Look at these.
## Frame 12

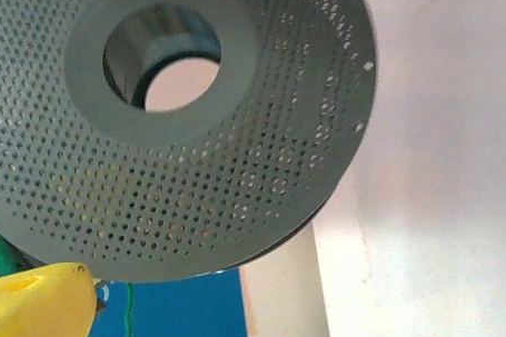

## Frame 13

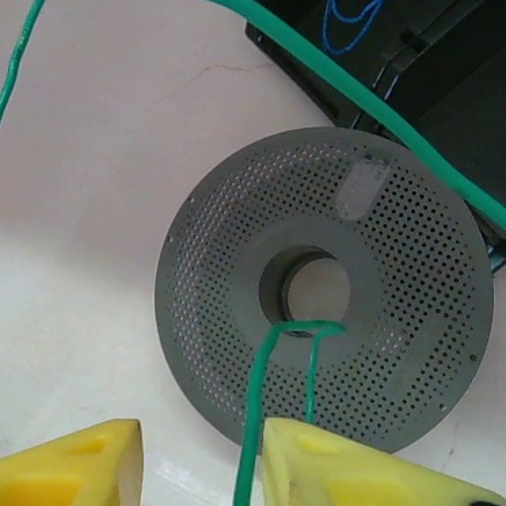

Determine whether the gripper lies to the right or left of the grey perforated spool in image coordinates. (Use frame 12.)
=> right
